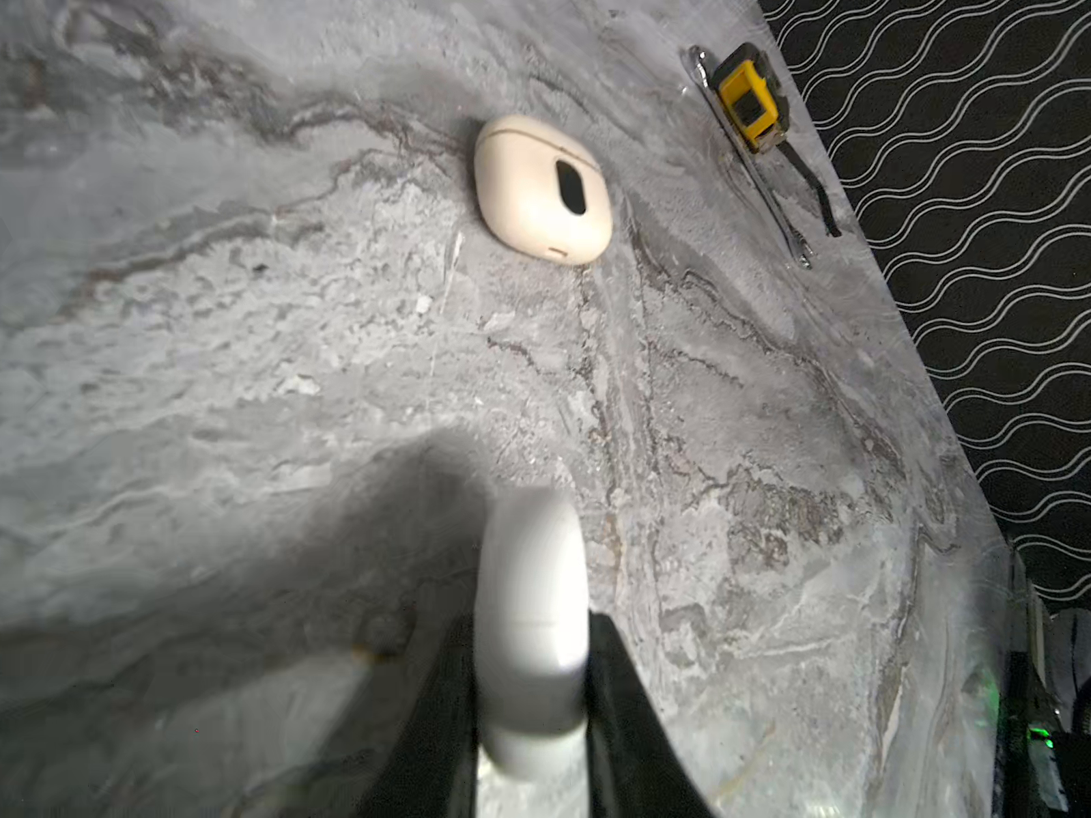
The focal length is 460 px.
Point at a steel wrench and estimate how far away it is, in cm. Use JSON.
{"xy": [752, 161], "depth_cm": 36.7}
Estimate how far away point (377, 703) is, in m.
0.10
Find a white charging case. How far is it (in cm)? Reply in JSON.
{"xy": [530, 608], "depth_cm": 7.6}
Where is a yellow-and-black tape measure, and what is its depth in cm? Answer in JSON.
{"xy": [747, 98], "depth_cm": 34.7}
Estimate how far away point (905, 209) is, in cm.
56.2
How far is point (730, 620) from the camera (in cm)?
17.5
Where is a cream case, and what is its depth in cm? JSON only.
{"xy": [541, 191], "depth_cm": 14.8}
